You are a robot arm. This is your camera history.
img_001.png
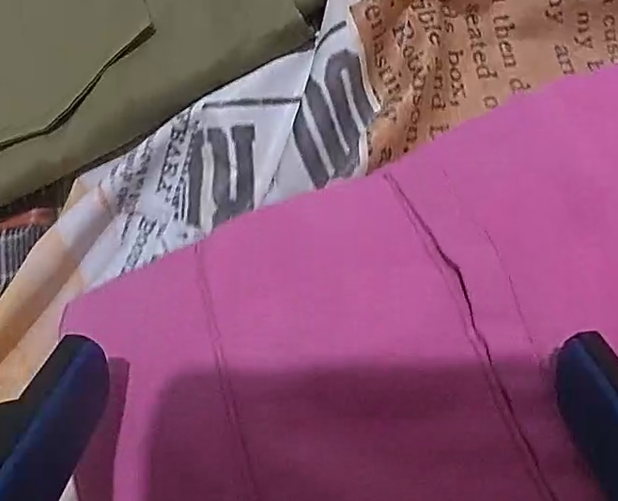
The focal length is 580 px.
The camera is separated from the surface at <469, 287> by 12.2 cm.
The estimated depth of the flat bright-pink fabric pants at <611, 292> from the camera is 11.8 cm.
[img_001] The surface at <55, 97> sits 21.4 cm from the camera.
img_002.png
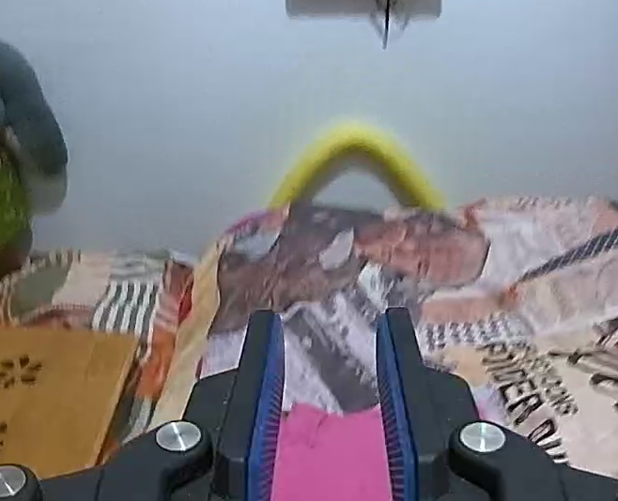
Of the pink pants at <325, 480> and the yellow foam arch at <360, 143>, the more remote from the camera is the yellow foam arch.
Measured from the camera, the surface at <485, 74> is 150.3 cm away.
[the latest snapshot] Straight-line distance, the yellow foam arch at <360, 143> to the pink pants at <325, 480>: 119.6 cm.
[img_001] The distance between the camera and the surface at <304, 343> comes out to 12.2 cm.
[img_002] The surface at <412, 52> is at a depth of 148.0 cm.
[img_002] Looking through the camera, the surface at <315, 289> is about 80.2 cm away.
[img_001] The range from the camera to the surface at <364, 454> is 10.8 cm.
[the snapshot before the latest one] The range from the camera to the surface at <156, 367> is 12.7 cm.
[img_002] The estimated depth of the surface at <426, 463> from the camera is 8.0 cm.
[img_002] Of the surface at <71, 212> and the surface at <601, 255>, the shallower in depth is the surface at <601, 255>.
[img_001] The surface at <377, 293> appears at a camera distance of 12.6 cm.
